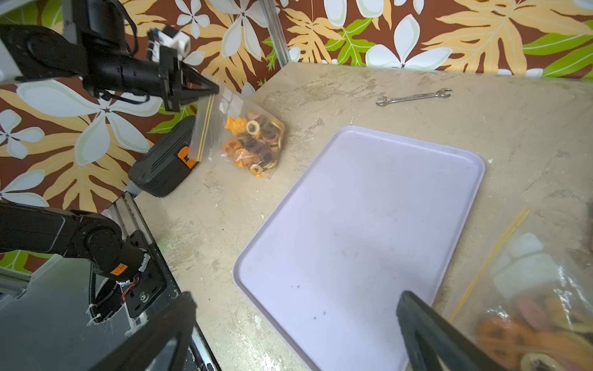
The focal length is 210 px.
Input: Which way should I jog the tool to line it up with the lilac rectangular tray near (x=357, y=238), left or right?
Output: Right.
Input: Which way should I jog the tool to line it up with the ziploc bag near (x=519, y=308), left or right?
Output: Right.
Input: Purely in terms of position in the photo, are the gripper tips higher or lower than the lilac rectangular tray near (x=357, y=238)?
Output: Lower.
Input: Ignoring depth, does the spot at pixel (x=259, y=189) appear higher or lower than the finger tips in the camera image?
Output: Higher.
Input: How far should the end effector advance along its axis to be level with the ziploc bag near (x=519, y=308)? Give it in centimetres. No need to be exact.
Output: 9 centimetres.
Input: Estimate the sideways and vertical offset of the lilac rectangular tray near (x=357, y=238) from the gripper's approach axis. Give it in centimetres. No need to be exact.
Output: 10 centimetres right, 13 centimetres down.
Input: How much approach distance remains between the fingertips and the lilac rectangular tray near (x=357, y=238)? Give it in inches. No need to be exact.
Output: 8 inches.
